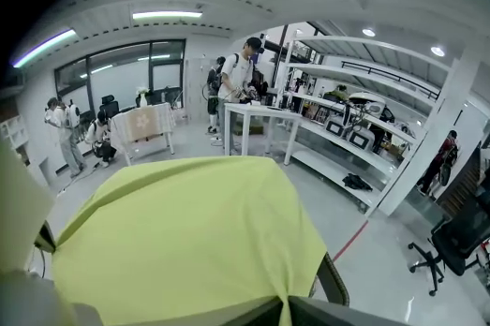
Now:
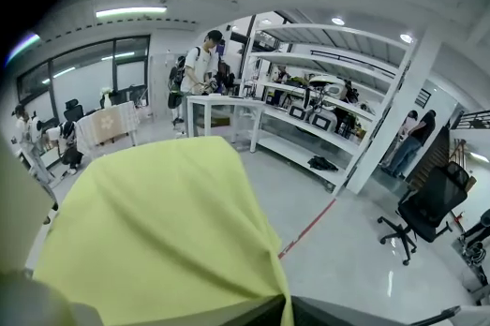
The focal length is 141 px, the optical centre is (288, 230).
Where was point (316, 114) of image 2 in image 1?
[354, 132]
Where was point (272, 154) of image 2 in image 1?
[305, 168]
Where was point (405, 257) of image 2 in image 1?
[432, 287]
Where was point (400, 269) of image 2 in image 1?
[425, 298]
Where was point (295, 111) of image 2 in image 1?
[332, 127]
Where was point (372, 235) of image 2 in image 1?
[402, 262]
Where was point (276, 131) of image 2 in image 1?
[309, 144]
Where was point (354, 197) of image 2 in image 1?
[386, 219]
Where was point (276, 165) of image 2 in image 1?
[310, 180]
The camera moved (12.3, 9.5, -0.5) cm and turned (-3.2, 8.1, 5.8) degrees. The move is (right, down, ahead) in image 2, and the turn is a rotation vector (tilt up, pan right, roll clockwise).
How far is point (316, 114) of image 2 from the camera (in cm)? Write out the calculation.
In image 1: (354, 132)
Lens distortion: too large to triangulate
Depth by eye: about 143.4 cm
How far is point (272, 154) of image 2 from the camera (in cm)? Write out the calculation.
In image 1: (305, 168)
Lens distortion: too large to triangulate
Depth by eye: about 210.7 cm
